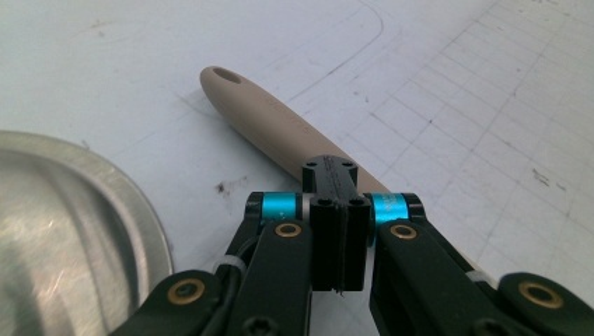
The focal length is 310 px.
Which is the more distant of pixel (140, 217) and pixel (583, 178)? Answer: pixel (583, 178)
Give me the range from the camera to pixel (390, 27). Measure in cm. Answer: roughly 19.4 centimetres
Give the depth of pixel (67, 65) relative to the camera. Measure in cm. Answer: roughly 14.1 centimetres
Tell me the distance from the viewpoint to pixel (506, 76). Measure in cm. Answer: roughly 18.2 centimetres
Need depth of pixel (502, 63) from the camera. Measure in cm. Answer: roughly 18.9 centimetres
